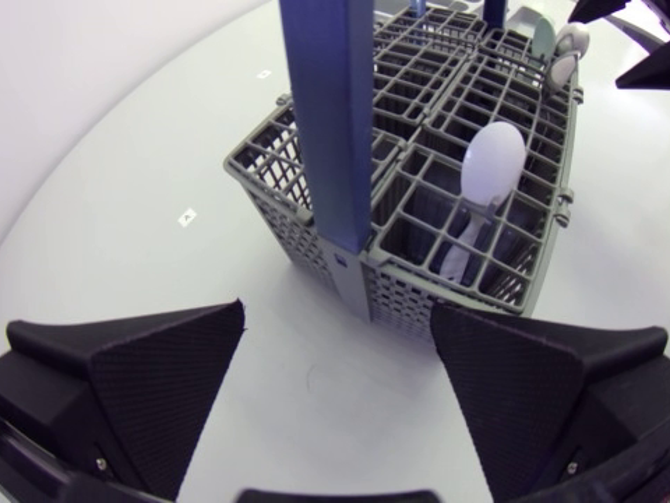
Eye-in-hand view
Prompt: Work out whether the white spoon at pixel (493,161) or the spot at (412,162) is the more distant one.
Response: The spot at (412,162), it's more distant.

